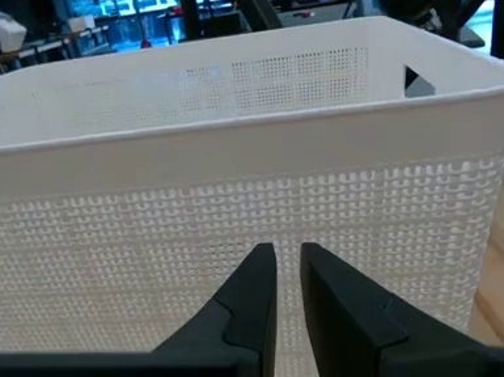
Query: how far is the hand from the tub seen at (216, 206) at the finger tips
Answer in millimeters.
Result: 71 millimeters
